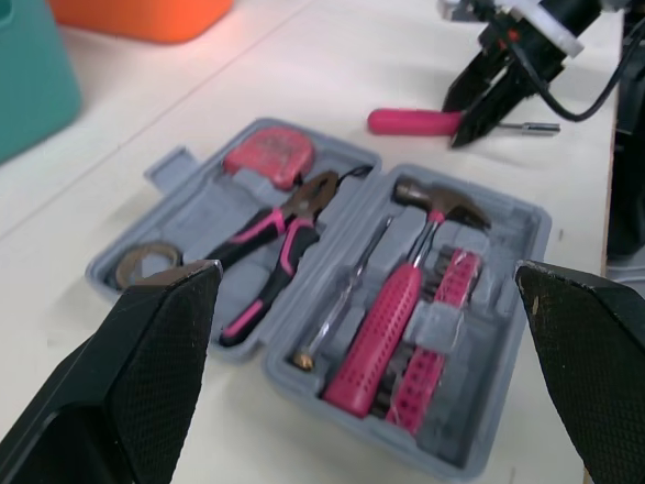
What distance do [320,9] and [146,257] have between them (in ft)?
1.486

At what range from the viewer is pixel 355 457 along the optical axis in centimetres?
21.5

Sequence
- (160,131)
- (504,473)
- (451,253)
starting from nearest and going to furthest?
(504,473)
(451,253)
(160,131)

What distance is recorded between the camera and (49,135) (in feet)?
1.282

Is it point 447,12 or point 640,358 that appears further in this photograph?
point 447,12

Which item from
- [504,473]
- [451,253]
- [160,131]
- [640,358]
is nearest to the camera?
[640,358]

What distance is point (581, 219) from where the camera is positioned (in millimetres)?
328

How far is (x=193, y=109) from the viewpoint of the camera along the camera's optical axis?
16.47 inches

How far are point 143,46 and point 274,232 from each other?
35.3 centimetres

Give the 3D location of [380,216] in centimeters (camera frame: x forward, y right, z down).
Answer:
(30.3, 4.1, -1.8)

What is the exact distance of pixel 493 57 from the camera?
0.355 meters

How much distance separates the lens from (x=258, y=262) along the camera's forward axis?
283 millimetres

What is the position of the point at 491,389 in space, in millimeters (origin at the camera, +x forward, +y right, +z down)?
(222, 88, 77)

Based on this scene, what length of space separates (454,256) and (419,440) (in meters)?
0.117

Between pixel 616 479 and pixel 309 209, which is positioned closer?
pixel 616 479

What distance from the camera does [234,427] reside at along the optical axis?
22.5cm

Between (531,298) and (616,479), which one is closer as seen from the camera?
(616,479)

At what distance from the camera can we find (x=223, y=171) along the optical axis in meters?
0.342

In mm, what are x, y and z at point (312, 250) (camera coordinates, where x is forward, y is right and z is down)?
(283, -6, 5)

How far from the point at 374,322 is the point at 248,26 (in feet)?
1.480

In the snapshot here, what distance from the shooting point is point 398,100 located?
42.9cm

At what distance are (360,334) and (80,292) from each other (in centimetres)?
18.2

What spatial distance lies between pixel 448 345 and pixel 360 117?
0.817 feet
